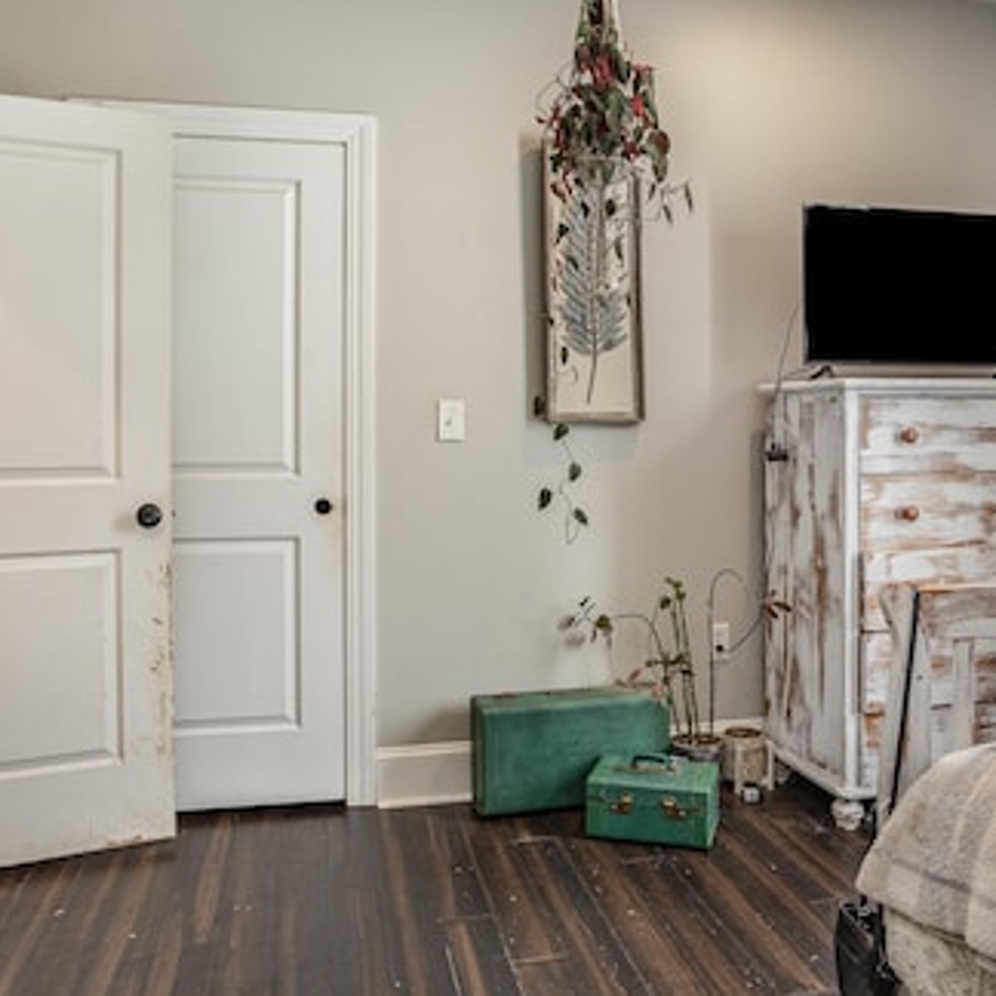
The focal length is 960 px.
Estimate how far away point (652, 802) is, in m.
2.586
